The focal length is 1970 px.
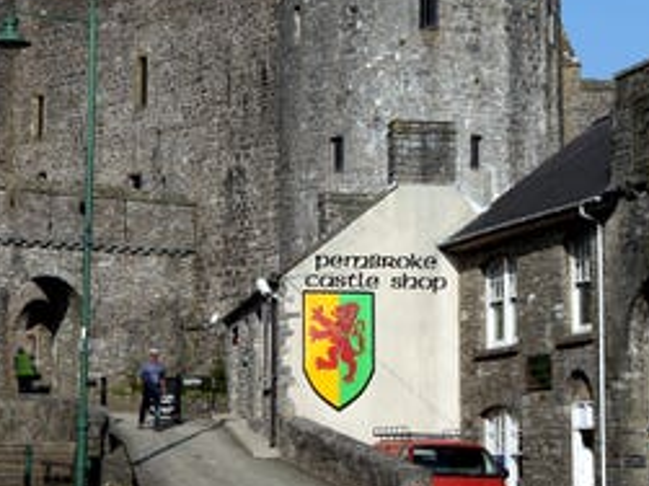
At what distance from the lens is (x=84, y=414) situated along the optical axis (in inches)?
1229

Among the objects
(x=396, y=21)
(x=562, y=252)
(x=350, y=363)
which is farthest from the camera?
(x=396, y=21)

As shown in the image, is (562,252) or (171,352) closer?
(562,252)

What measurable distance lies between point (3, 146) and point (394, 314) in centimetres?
2756

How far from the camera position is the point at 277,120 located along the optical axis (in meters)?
51.6

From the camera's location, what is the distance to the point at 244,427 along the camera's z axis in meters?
40.4

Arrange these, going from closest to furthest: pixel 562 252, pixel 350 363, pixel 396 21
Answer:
pixel 562 252, pixel 350 363, pixel 396 21

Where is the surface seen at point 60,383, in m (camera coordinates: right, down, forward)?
(-6.97, 3.72, 52.08)

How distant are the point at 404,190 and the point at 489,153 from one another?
11.3 m

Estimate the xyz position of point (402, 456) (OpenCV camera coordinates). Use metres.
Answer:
(1.20, 3.31, 30.71)

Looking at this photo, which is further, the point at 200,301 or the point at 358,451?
the point at 200,301

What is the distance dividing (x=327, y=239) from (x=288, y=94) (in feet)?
45.1

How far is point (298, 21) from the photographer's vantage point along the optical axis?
165 ft

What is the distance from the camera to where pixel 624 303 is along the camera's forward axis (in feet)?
93.7

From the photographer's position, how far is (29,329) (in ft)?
176

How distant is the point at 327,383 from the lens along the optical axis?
37.0 m

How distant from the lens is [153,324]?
52.4m

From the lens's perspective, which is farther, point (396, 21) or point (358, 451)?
point (396, 21)

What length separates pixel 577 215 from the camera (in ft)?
99.1

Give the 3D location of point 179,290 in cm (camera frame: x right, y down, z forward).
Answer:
(-390, 129, 5303)

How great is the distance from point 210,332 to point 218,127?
5979 millimetres

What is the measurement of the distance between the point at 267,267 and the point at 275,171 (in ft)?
8.35

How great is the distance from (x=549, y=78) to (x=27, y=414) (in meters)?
16.7
